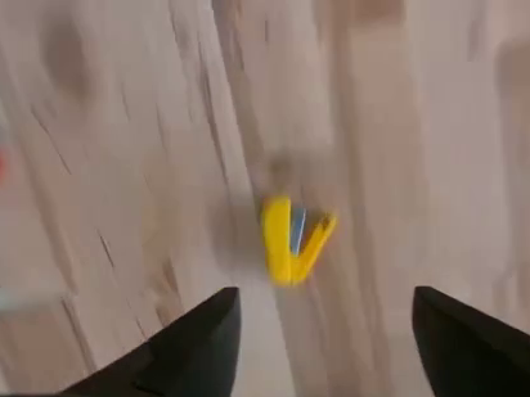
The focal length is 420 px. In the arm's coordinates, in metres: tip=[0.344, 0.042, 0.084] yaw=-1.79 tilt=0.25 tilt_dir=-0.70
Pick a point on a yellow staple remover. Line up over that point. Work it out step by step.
Yellow staple remover: at (296, 238)
Going straight down, the gripper lands at: (293, 249)
Error right in the image ≈ 0.003 m
Error up in the image ≈ 0.004 m
Image right, in the arm's axes = (cos(yaw), sin(yaw)) = (cos(-1.79), sin(-1.79)) = (-0.217, -0.976)
Image up, in the arm's axes = (-sin(yaw), cos(yaw)) = (0.976, -0.217)
Move = error right * image right + error up * image up = 0.003 * (-0.217, -0.976) + 0.004 * (0.976, -0.217) = (0.003, -0.004) m
Goal = tip + move = (0.344, 0.042) + (0.003, -0.004) = (0.347, 0.038) m
Distance to move = sqrt(0.003^2 + (-0.004)^2) = 0.005 m
Lined up before moving (within 0.02 m)? 0.005 < 0.02, so yes
